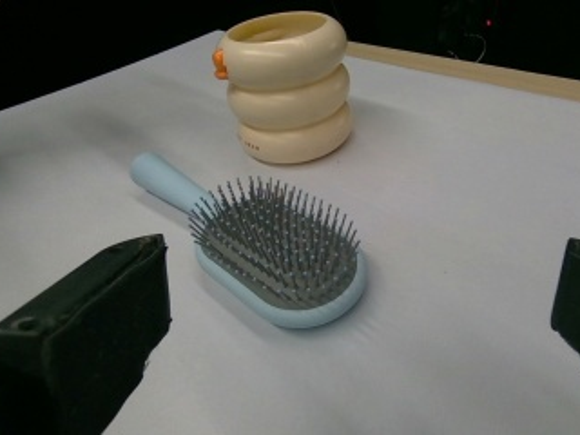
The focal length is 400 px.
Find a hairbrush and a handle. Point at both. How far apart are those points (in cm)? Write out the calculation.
Hairbrush: pixel (280, 252), depth ≈ 21.3 cm
Handle: pixel (156, 176), depth ≈ 29.9 cm
Offset across the image ≈ 11.4 cm
Depth offset = 29.9 − 21.3 = 8.6 cm
Straight-line distance = √(offset across the image² + depth offset²) = √(11.4² + 8.6²) = 14.3 cm
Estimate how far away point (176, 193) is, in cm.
28.6
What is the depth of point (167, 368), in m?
0.201
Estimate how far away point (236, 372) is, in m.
0.195
